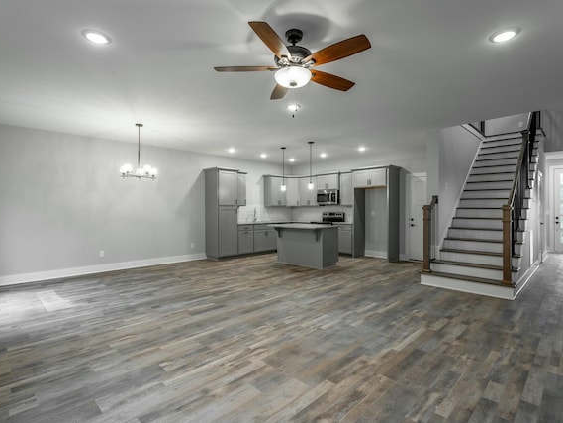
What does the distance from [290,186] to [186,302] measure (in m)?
6.07

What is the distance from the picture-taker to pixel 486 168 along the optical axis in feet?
22.4

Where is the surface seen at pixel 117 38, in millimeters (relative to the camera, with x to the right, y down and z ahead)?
(-1427, -1507, 2619)

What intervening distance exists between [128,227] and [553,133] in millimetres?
10096

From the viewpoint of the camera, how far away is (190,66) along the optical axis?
3137 mm

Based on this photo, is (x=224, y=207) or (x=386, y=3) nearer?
(x=386, y=3)

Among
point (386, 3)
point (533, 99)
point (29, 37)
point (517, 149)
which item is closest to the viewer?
point (386, 3)

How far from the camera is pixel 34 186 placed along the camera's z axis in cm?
554

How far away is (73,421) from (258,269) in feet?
14.9

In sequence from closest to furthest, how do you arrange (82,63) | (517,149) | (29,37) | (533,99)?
(29,37) < (82,63) < (533,99) < (517,149)

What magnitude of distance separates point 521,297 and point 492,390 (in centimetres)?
298

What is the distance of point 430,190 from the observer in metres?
5.42

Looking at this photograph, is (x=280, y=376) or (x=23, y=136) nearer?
(x=280, y=376)

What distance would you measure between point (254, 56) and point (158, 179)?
4.98m

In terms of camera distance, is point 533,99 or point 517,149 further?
point 517,149

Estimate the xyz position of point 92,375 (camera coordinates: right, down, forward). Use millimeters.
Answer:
(-1497, 1303, 2389)

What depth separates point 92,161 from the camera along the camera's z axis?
20.3 ft

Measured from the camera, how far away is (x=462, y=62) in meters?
3.00

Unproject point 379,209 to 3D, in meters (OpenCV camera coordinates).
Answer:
(2.71, -0.05, 8.18)

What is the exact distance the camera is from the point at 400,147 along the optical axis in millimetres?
6960

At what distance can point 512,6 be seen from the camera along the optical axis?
7.03 feet

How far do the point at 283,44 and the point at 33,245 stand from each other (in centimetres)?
590

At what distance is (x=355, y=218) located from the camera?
26.4ft
